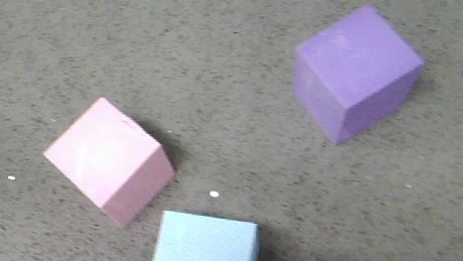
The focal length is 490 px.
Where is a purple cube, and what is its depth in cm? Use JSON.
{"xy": [356, 69], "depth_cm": 33.3}
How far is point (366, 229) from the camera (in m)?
0.353
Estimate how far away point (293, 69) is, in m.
0.409
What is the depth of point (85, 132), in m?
0.352
